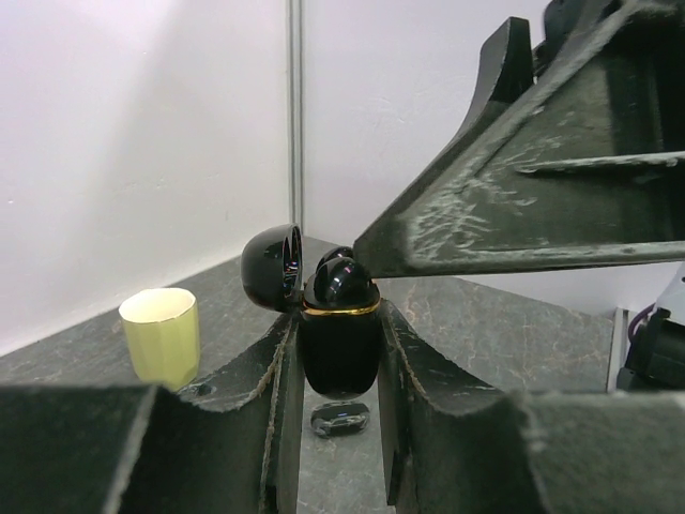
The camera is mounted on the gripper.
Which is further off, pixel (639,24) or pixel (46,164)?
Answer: pixel (46,164)
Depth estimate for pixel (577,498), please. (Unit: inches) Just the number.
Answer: 1.1
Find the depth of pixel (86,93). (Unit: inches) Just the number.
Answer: 24.1
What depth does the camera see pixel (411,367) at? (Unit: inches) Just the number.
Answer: 3.5
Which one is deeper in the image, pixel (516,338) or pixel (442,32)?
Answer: pixel (442,32)
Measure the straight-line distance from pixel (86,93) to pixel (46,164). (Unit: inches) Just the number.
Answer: 4.7
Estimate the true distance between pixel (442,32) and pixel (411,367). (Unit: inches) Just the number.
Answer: 32.0
